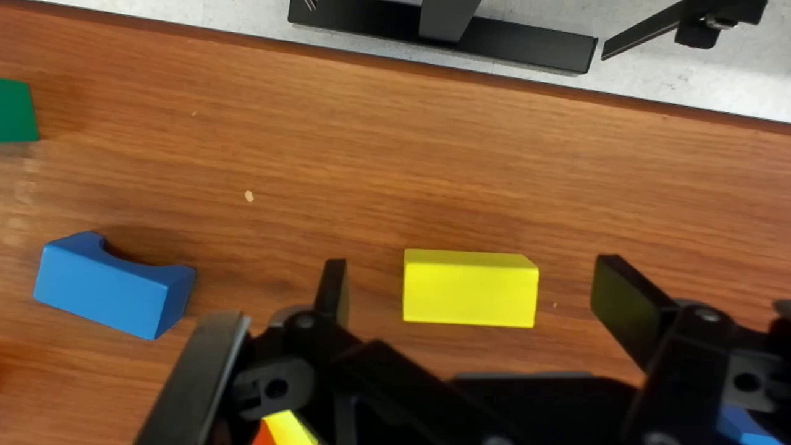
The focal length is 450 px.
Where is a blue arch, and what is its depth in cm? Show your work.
Position in the image: (111, 288)
Endpoints: (98, 323), (121, 259)
Apparent size = √((121 - 98)² + (323 - 259)²) = 68 px
Actual size ≈ 3.4 cm
Distance from the camera = focal length × actual size / apparent size = 450 × 3.4 / 68 = 22.5 cm
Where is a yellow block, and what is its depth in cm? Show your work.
Position in the image: (469, 290)
Endpoints: (403, 285), (538, 292)
Apparent size = √((538 - 403)² + (292 - 285)²) = 135 px
Actual size ≈ 5.0 cm
Distance from the camera = focal length × actual size / apparent size = 450 × 5.0 / 135 = 16.7 cm
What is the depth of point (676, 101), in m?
0.97
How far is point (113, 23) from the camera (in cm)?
22.6
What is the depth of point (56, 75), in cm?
23.0
